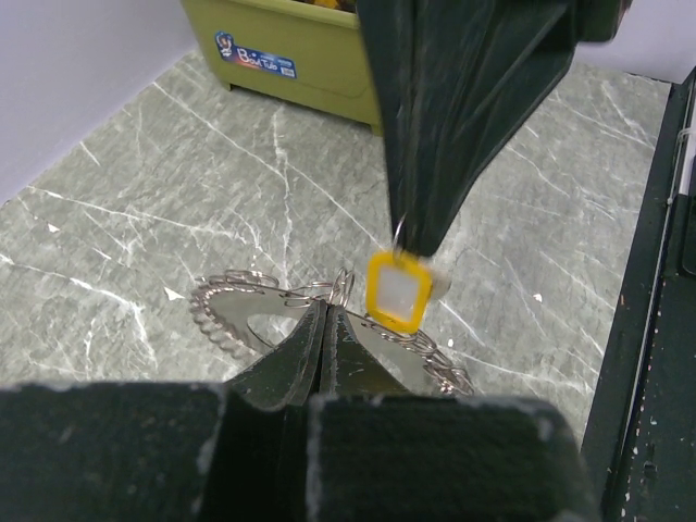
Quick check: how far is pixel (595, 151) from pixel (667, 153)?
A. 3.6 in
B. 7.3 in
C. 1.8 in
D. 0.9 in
A. 3.6 in
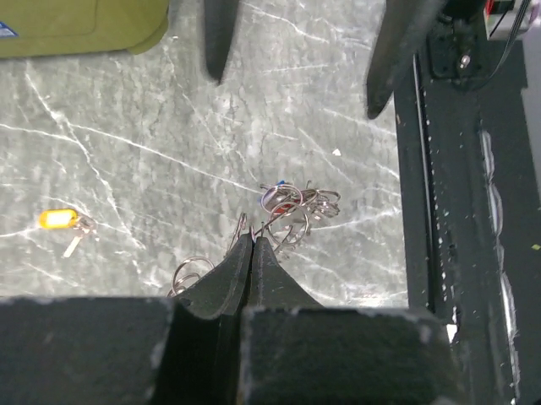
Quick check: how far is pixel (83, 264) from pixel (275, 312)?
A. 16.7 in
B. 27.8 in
A. 16.7 in
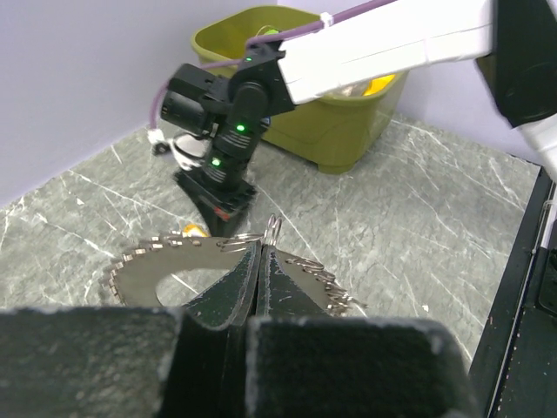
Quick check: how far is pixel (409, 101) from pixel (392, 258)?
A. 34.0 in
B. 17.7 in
B. 17.7 in
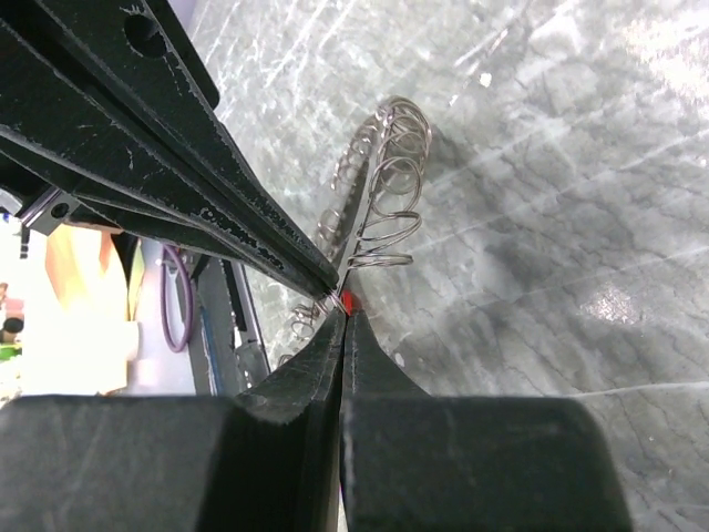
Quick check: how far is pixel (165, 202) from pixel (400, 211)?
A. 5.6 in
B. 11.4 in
A. 5.6 in
